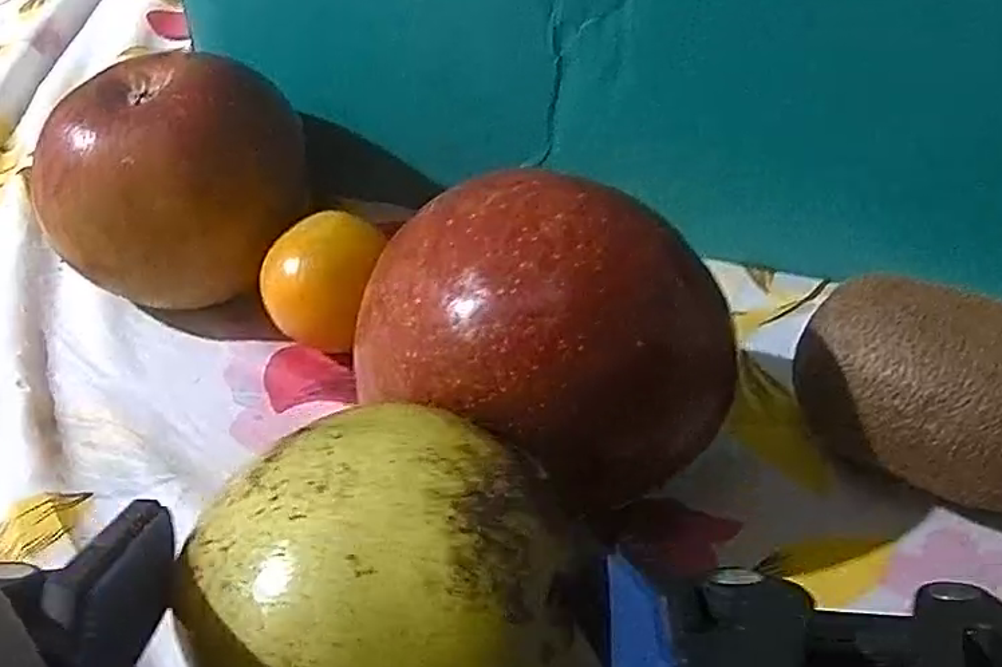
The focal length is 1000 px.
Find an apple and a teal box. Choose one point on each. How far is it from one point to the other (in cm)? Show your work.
Apple: pixel (164, 181), depth: about 21.4 cm
Teal box: pixel (856, 0), depth: about 17.8 cm
Offset in the image plane: about 14.6 cm
Depth offset = 21.4 - 17.8 = 3.6 cm
Distance = sqrt(offset in the image plane^2 + depth offset^2) = sqrt(14.6^2 + 3.6^2) = 15.0 cm
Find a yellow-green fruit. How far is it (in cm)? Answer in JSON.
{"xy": [371, 616], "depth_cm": 10.5}
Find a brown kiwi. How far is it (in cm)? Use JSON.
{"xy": [974, 399], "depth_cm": 15.4}
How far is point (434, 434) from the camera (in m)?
0.12
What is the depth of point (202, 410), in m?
0.22
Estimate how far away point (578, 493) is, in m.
0.16
